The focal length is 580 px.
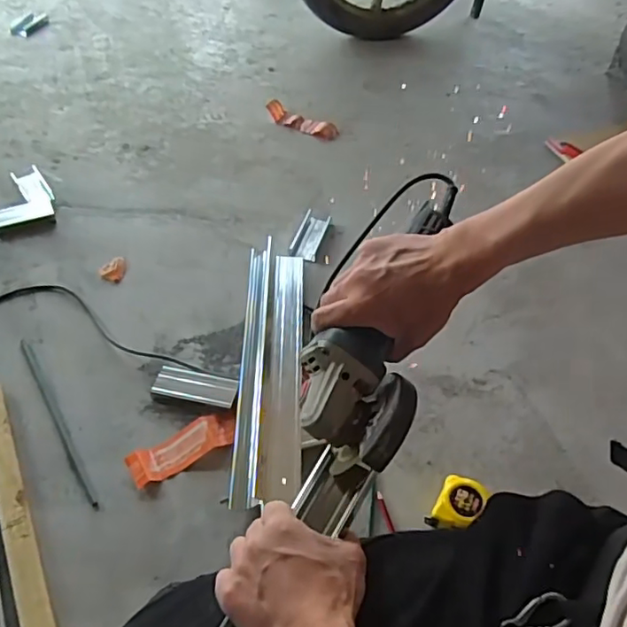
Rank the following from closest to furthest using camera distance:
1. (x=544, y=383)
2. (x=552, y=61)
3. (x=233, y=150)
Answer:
(x=544, y=383) → (x=233, y=150) → (x=552, y=61)

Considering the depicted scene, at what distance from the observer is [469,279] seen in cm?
49.2

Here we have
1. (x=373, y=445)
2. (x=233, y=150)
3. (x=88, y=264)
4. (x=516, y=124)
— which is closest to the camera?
(x=373, y=445)

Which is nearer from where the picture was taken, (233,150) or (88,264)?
(88,264)

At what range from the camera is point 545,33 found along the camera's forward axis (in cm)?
173.6

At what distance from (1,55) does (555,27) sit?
1574 millimetres

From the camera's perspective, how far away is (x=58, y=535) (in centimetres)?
70.1

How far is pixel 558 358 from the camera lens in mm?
933

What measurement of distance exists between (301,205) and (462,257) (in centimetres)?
68.4

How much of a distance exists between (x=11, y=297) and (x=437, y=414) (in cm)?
70.9

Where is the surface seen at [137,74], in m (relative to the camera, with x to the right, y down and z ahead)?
(-0.431, -0.586, 1.414)

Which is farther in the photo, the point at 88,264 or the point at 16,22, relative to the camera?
the point at 16,22

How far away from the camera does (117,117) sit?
1.306 meters

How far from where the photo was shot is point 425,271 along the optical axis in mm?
496

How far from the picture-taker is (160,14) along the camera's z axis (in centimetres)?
162.3

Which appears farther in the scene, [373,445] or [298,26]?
[298,26]

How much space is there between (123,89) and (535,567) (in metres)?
1.350

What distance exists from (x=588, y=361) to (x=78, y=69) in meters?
1.310

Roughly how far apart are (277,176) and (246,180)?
65 millimetres

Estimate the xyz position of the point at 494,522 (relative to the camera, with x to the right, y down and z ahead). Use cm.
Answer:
(14.7, 16.9, 46.7)

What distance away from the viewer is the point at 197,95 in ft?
4.527

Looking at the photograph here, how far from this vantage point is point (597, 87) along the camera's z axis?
153.9 cm

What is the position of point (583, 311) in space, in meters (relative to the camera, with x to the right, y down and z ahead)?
(0.462, -0.004, 0.988)
